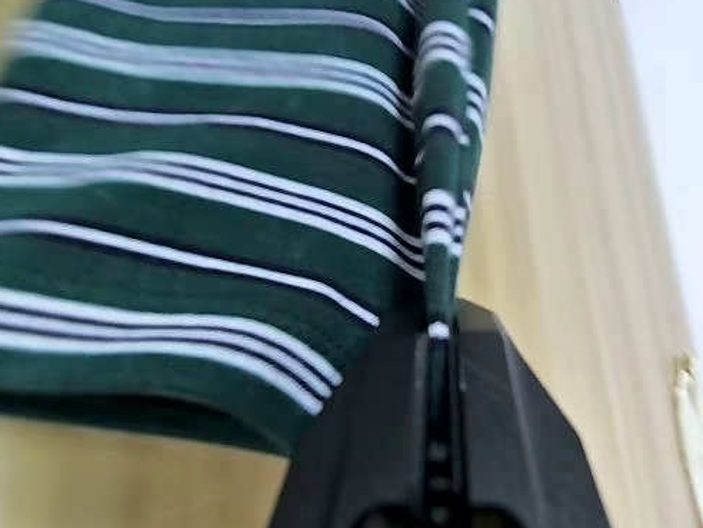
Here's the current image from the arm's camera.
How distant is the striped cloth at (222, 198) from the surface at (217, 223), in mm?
8
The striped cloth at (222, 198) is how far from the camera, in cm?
12.2
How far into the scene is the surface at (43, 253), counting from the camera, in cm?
11.8
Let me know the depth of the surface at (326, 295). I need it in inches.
4.3
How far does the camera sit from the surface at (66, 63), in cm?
13.5
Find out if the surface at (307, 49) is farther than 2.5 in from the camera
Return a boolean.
True
